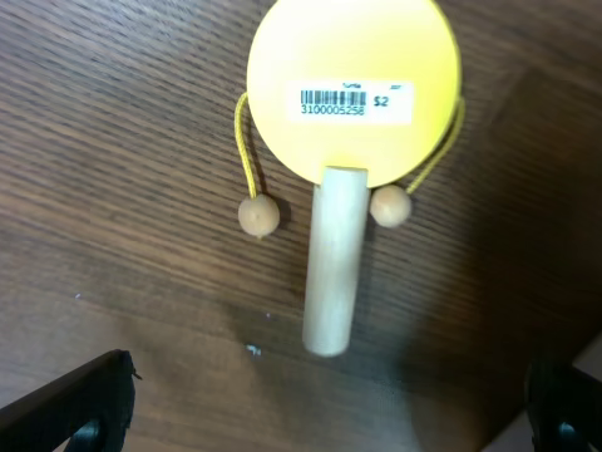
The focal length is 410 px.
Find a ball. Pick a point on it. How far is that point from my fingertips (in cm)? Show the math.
Where the fingertips would meet: at (328, 370), depth ≈ 9.5 cm
Ball: at (390, 202), depth ≈ 11.1 cm
Ahead = object depth − fingertip depth = 11.1 − 9.5 = 1.6 cm
Right of the fingertips ≈ 1.7 cm
Down from the fingertips ≈ -4.0 cm
Straight-line distance = √(ahead² + right² + down²) = √(1.6² + 1.7² + (-4.0)²) = 4.6 cm
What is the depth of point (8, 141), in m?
0.112
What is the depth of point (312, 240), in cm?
11.4
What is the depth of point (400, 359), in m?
0.151
